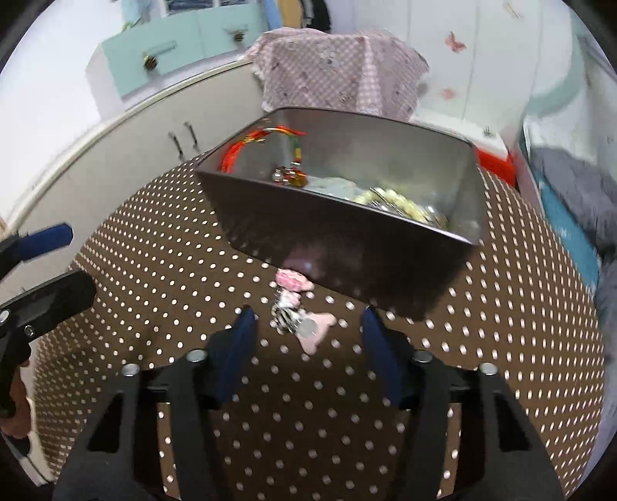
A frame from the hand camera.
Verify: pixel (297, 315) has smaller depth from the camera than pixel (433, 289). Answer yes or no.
No.

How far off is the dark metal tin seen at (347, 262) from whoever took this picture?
Roughly 10.9 cm.

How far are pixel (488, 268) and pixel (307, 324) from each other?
Roughly 12.7 cm.

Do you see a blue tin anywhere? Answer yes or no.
No.

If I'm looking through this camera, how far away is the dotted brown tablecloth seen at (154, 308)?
Roughly 13.7 cm.

